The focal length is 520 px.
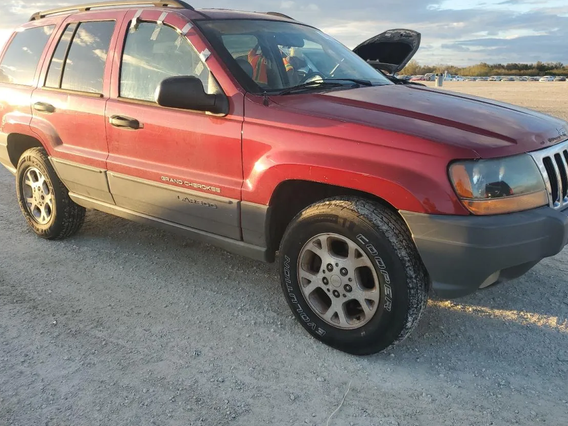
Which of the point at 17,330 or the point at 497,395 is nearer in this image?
the point at 497,395

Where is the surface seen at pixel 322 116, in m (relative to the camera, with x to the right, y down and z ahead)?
(0.21, -0.52, 2.80)

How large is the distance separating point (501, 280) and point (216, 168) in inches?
69.5

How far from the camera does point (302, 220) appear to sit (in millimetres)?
2906

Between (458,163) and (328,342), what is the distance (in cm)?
124

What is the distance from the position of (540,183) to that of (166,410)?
7.02ft

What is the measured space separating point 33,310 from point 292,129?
2.11m

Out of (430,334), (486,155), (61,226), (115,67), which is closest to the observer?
(486,155)

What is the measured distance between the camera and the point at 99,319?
3.33 meters

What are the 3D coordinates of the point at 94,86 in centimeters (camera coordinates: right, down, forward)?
(-144, -95, 393)

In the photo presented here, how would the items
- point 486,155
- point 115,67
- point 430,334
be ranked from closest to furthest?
point 486,155, point 430,334, point 115,67

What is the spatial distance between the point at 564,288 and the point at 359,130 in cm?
202

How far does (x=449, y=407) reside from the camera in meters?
2.47

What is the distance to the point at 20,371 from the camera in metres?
2.79

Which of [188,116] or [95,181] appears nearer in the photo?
[188,116]

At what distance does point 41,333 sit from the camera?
3.16 m

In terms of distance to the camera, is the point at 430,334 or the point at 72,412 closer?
the point at 72,412

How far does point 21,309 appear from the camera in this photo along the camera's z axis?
3.46 m

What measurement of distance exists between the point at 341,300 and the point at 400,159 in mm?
874

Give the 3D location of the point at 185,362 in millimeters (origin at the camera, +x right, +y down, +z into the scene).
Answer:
(-541, 821, 2850)

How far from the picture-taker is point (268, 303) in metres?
3.52

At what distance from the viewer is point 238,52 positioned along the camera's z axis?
11.1 ft

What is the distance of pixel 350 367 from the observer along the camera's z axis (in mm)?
2805
